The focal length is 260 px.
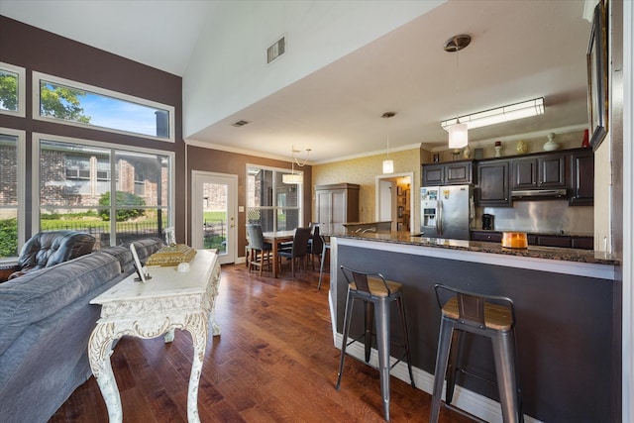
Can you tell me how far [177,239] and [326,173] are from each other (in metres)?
4.12

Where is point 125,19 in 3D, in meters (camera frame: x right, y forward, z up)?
(-2.95, 3.99, 2.96)

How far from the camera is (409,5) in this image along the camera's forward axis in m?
1.87

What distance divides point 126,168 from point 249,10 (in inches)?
130

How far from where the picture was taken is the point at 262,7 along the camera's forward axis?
3326 mm

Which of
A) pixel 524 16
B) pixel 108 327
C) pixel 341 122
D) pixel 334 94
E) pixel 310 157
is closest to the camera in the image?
pixel 108 327

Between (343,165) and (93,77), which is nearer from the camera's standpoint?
(93,77)

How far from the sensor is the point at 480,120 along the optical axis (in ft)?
11.8

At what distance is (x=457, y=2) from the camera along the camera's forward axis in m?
1.71

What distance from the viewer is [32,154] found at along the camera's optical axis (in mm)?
3664

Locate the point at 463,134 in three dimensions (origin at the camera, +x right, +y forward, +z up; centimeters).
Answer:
(139, 247, 73)

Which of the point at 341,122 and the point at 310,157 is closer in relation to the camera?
the point at 341,122

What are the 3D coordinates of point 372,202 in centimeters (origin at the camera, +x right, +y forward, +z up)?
(136, 632, 22)

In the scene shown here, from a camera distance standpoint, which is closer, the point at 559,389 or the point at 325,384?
the point at 559,389

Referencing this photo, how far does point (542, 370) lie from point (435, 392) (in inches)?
24.0

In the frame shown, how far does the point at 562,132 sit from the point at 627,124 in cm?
462

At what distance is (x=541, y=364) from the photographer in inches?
55.8

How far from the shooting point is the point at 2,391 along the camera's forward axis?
1035 millimetres

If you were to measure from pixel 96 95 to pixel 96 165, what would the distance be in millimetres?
1152

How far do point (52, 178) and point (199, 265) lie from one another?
379 centimetres

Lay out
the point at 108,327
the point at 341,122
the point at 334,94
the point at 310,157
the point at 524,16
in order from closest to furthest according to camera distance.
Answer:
the point at 108,327, the point at 524,16, the point at 334,94, the point at 341,122, the point at 310,157

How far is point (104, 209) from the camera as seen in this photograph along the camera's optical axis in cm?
436

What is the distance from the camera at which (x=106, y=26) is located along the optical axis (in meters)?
4.01
